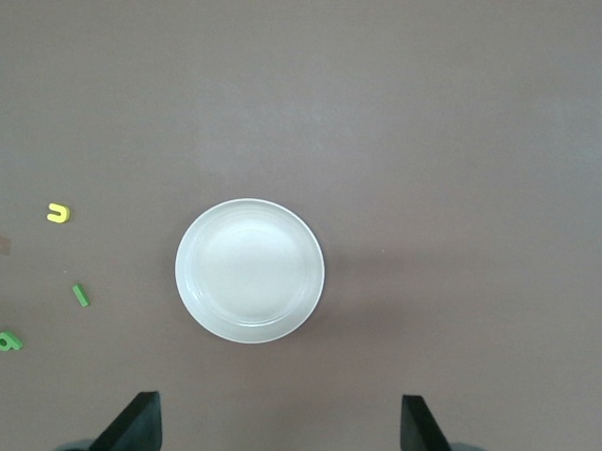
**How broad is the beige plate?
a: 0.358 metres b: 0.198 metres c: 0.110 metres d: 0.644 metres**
b

